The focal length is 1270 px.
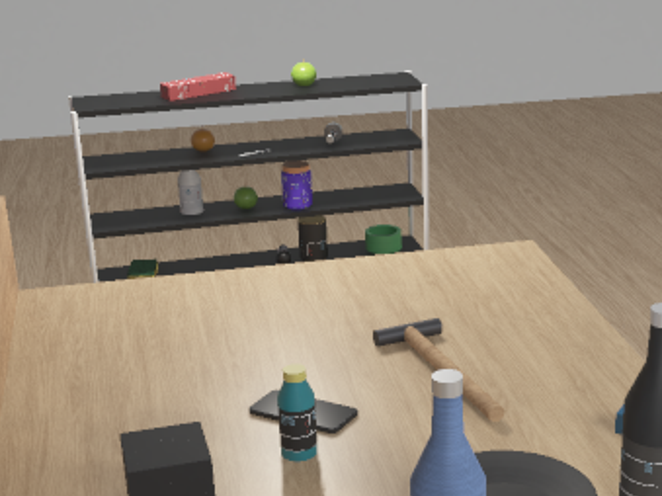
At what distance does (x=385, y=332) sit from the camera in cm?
198.3

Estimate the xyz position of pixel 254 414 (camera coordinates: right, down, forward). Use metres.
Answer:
(-0.108, 0.236, 1.794)

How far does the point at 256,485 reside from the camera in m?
1.616

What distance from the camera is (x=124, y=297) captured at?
222.8 centimetres

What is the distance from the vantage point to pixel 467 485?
1220 mm

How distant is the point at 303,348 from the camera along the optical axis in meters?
1.999

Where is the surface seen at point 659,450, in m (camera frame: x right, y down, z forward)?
(0.360, 0.222, 1.357)

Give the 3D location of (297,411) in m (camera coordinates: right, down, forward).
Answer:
(-0.043, 0.212, 1.641)

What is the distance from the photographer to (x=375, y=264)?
7.635ft

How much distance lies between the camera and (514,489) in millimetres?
1566

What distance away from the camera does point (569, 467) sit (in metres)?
1.570

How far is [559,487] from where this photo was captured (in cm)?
155.2
